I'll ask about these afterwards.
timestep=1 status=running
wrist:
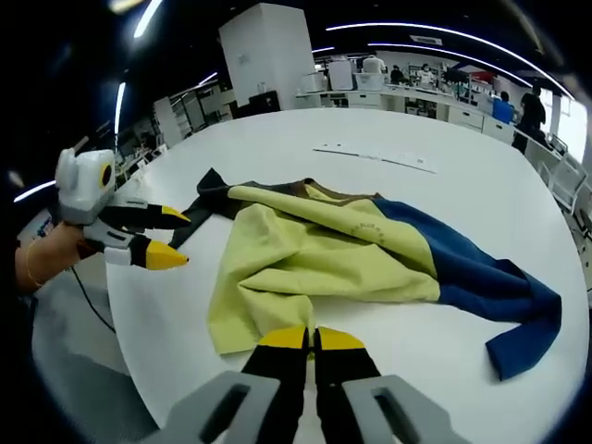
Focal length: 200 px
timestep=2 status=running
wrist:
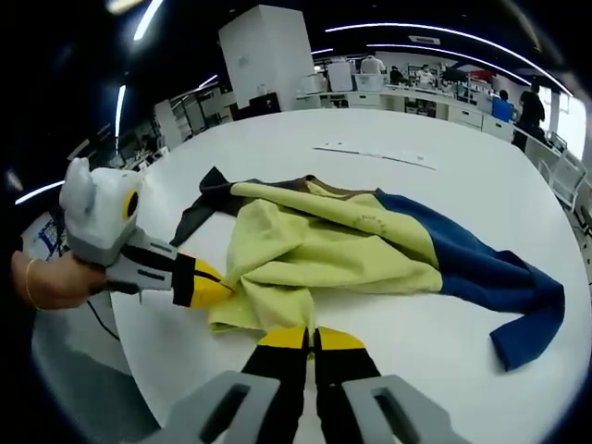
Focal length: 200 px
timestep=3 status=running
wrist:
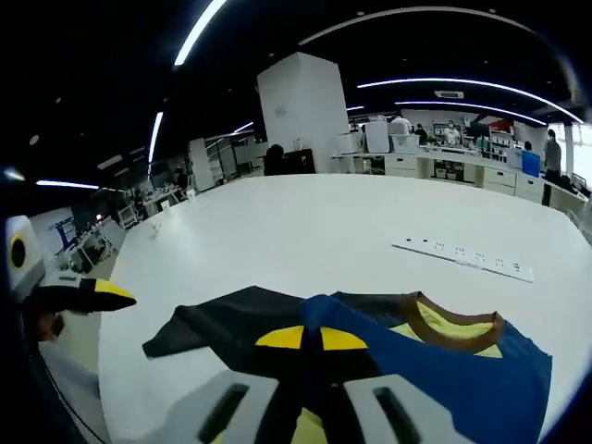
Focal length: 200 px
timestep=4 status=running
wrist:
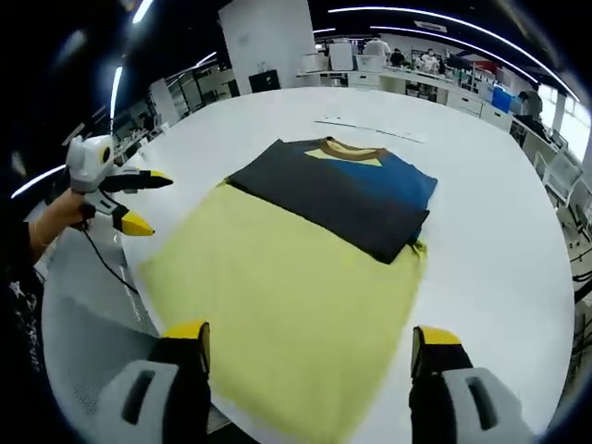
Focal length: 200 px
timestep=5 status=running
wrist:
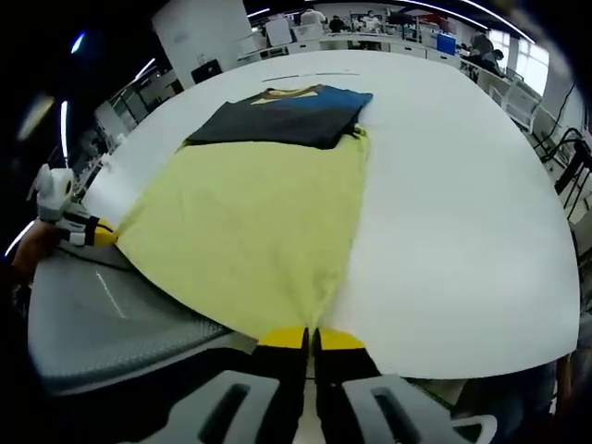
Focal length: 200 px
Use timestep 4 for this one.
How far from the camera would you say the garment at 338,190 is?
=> Around 27.0 cm.
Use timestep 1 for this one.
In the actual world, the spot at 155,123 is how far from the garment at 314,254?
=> Around 665.7 cm.
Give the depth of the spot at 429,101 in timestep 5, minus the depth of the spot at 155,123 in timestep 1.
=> -351.1 cm.
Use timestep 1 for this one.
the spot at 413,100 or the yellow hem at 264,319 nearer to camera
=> The yellow hem at 264,319.
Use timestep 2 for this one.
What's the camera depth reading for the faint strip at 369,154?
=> Around 38.9 cm.
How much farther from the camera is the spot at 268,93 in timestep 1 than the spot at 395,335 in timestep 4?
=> 194.3 cm.
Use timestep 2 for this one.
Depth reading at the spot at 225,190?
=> Around 31.0 cm.
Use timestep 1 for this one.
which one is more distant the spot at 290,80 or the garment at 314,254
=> The spot at 290,80.
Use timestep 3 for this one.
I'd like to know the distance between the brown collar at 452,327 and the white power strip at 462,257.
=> Around 16.4 cm.
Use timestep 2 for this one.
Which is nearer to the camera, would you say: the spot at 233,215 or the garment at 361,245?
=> The garment at 361,245.
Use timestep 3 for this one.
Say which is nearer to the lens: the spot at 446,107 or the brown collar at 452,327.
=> The brown collar at 452,327.
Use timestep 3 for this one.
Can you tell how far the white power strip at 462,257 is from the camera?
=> Around 25.6 cm.
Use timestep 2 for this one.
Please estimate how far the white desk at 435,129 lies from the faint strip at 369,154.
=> Around 38.8 cm.
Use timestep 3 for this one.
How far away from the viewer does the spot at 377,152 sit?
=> Around 203.1 cm.
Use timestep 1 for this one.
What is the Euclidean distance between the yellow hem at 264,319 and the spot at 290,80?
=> Around 303.7 cm.
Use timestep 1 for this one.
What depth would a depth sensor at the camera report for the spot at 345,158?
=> Around 39.5 cm.
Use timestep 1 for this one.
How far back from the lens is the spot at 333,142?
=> Around 47.4 cm.
